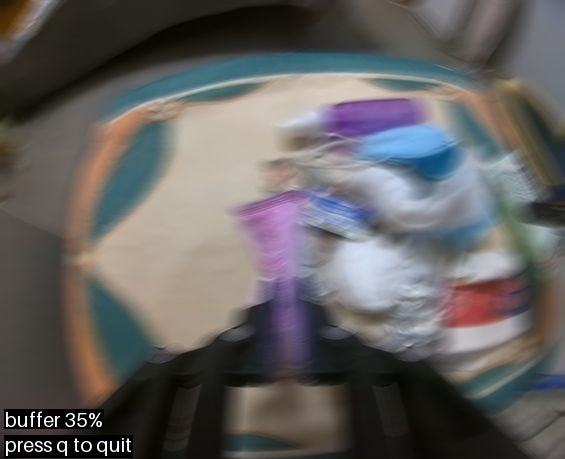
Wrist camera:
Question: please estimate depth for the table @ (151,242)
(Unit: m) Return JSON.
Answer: {"result_m": 0.171}

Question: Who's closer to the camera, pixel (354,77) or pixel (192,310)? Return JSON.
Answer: {"result": "pixel (192,310)"}

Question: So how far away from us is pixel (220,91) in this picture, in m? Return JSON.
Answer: {"result_m": 0.207}

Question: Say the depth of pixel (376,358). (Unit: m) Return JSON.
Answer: {"result_m": 0.062}

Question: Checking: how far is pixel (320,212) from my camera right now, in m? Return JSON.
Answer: {"result_m": 0.163}

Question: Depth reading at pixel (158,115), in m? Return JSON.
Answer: {"result_m": 0.204}

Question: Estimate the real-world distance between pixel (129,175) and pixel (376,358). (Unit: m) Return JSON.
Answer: {"result_m": 0.232}

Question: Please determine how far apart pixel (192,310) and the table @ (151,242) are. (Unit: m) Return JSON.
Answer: {"result_m": 0.063}

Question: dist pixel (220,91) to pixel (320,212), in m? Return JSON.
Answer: {"result_m": 0.160}

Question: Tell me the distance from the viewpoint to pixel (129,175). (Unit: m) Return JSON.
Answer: {"result_m": 0.189}

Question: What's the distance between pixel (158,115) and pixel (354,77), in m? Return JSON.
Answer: {"result_m": 0.205}

